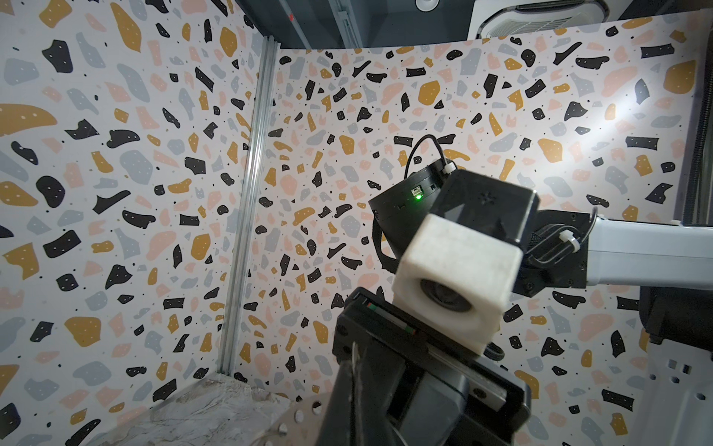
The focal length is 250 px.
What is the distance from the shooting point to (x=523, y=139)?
577 millimetres

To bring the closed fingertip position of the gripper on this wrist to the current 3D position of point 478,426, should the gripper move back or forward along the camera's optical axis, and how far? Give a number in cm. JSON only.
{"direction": "forward", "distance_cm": 3.1}

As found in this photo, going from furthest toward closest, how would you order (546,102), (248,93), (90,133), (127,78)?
(248,93), (546,102), (127,78), (90,133)

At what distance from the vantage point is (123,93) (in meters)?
0.450

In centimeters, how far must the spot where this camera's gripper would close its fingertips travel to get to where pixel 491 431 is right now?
8.5

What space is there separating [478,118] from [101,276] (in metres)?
0.847

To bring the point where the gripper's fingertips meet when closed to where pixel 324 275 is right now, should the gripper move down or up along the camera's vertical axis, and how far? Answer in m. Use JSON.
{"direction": "down", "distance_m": 0.055}

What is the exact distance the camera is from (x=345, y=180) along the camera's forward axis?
0.698 m

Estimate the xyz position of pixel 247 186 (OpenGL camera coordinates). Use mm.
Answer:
(-312, 137, -748)

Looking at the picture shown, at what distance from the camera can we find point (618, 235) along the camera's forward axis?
224 millimetres

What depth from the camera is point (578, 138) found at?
54.4 centimetres

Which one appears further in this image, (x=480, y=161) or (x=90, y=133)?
(x=480, y=161)

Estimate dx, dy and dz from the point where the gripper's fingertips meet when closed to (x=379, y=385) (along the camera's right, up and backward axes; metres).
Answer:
(0.014, -0.015, -0.022)

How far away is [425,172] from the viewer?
0.602 ft

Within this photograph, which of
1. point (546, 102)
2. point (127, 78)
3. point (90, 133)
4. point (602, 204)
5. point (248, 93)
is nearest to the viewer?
point (90, 133)

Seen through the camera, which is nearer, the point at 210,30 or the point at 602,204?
the point at 602,204

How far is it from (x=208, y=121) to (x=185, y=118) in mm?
61

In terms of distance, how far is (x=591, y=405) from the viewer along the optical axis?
516 millimetres

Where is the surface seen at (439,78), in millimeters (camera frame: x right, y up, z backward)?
(229, 377, -642)

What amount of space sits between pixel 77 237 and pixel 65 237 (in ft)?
0.049

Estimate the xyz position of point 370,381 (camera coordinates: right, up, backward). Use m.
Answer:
(0.006, -0.044, -0.080)

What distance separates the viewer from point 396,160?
2.175 ft

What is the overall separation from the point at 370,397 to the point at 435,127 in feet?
2.210

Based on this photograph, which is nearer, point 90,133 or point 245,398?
point 90,133

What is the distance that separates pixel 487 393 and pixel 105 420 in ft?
2.272

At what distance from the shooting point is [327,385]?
675mm

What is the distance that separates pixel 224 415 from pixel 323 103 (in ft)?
2.541
